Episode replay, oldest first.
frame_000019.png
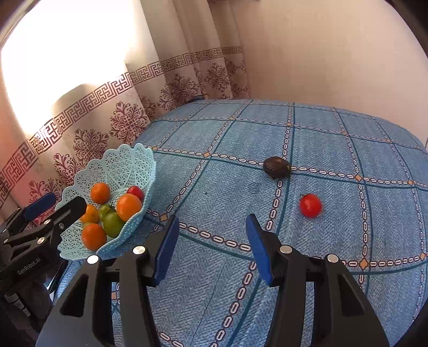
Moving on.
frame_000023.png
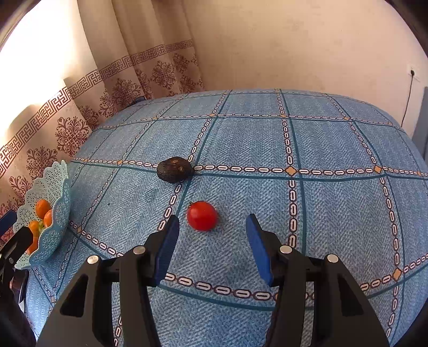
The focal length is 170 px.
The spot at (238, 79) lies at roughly 0.861 m from the camera.
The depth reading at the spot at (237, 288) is 0.105 m.
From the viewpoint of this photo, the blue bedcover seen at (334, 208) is 0.125 m away.
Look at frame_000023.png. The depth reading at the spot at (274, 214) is 0.140 m.
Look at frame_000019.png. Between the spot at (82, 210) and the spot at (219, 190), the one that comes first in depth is the spot at (82, 210).
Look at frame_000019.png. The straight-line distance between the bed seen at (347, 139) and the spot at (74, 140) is 0.622 m.
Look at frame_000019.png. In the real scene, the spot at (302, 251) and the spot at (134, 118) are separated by 0.475 m, point to point.
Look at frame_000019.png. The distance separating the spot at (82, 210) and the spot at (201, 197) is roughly 0.145 m.
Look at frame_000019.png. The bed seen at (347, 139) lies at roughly 0.228 m from the camera.
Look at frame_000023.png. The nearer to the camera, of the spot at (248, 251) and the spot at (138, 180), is the spot at (248, 251).
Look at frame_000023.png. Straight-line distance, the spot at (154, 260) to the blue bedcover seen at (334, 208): 0.157 m.
